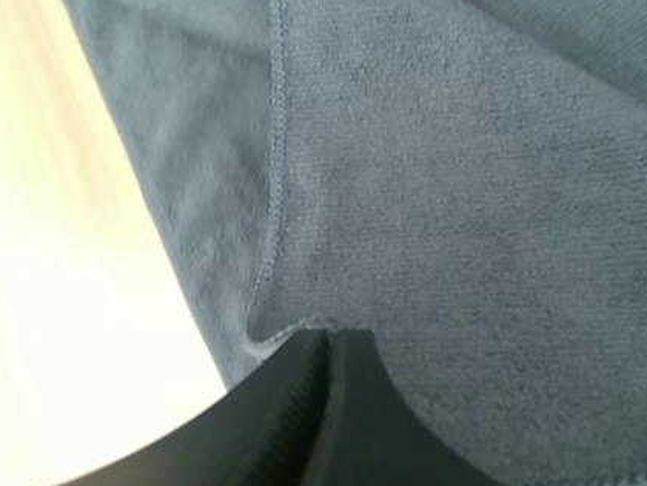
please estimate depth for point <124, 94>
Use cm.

26.9cm

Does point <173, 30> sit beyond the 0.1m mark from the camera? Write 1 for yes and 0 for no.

1

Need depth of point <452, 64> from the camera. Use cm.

18.6cm

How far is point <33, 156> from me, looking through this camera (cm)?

29.5cm

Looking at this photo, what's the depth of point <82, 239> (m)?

0.283m

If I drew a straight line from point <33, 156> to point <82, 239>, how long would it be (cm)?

4.9cm

